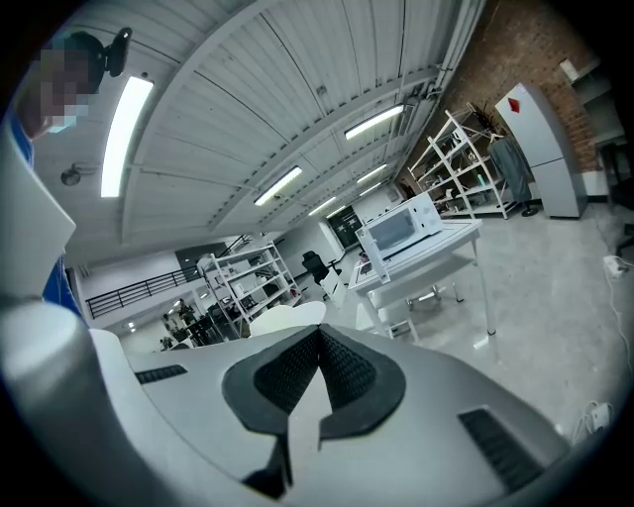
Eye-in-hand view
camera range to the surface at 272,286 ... 4.51 meters
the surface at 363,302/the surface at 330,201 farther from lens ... the surface at 330,201
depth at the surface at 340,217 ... 5.38 meters
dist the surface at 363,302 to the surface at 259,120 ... 2.37 meters
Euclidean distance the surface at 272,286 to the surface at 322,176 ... 3.64 meters
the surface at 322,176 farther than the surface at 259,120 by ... 2.56 meters
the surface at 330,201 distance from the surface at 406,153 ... 3.26 meters
